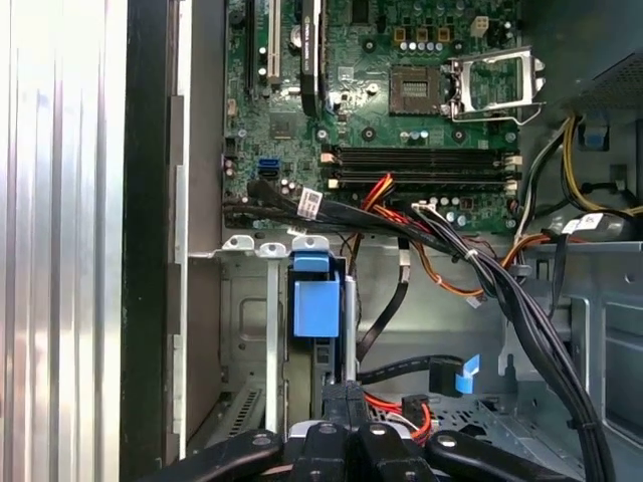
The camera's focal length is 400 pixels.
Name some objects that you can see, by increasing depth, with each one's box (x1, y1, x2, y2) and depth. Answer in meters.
- black power connector: [429, 357, 463, 398], 0.164 m
- black power connector: [402, 395, 429, 427], 0.209 m
- black cable bundle: [358, 354, 463, 386], 0.226 m
- black cable bundle: [248, 181, 615, 482], 0.227 m
- orange wire: [363, 174, 393, 211], 0.267 m
- orange wire: [373, 206, 431, 233], 0.278 m
- black cable bundle: [356, 238, 410, 363], 0.290 m
- orange wire: [413, 235, 550, 296], 0.306 m
- black ram slot: [337, 171, 511, 186], 0.320 m
- black ram slot: [245, 0, 256, 96], 0.323 m
- black ram slot: [335, 148, 501, 169], 0.324 m
- black ram slot: [340, 157, 500, 171], 0.324 m
- metal cpu socket bracket: [444, 46, 546, 126], 0.326 m
- green motherboard: [223, 0, 518, 233], 0.332 m

